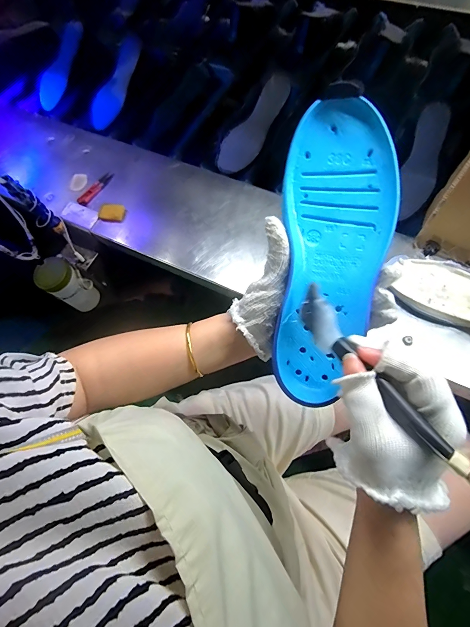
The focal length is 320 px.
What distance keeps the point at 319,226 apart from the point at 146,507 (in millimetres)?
257

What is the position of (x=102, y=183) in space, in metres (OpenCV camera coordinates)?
(-0.296, -0.290, 0.718)

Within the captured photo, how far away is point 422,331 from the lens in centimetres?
53.7

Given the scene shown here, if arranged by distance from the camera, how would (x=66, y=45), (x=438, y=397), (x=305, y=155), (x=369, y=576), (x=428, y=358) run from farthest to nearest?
1. (x=66, y=45)
2. (x=428, y=358)
3. (x=305, y=155)
4. (x=369, y=576)
5. (x=438, y=397)

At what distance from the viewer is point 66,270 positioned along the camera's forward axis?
0.690 m

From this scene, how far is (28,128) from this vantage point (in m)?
0.814

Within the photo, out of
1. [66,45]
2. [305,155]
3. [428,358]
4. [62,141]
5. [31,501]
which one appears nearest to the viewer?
[31,501]

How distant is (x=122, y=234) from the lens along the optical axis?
67.1cm

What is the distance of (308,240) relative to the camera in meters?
0.299

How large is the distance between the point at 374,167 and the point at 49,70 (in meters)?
1.032

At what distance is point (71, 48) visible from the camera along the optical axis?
2.906 ft

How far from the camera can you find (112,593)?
151 millimetres

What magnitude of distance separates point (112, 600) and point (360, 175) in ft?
1.091

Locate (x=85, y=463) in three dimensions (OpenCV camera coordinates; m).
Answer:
(-0.082, 0.082, 0.176)

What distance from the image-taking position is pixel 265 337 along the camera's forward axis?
1.053 feet

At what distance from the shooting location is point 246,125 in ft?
2.397

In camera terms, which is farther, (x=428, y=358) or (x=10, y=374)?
(x=428, y=358)

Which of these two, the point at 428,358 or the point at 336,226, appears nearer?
the point at 336,226

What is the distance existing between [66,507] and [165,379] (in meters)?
0.190

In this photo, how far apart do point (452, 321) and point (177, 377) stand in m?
0.453

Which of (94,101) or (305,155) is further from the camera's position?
(94,101)

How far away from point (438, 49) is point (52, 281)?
1135mm

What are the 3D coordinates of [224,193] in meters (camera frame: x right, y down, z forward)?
(-0.022, -0.255, 0.686)
